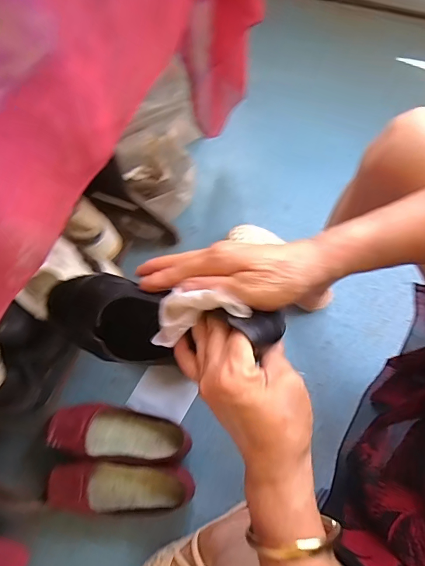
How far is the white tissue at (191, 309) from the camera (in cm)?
29.6
